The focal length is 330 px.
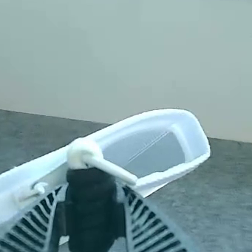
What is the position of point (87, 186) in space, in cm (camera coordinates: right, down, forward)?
(-1.4, 2.2, 12.1)

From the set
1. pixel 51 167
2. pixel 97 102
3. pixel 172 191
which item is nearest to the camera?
pixel 51 167

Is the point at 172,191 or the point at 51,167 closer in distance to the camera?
the point at 51,167

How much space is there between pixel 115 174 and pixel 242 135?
476mm

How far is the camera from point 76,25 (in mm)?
498

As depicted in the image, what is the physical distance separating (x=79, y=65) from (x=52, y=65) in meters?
0.044

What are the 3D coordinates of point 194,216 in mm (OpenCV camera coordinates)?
(82, 108, 401)

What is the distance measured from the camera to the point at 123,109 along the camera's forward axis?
1.840ft

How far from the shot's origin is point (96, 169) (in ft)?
0.413

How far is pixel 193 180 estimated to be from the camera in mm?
458

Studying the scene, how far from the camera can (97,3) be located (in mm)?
478

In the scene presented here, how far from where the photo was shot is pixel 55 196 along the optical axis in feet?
0.398

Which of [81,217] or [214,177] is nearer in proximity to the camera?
[81,217]

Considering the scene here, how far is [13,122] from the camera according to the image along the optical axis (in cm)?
54.4

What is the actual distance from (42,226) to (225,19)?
0.441 metres

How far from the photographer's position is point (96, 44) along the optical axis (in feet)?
1.672

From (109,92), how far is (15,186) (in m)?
0.411
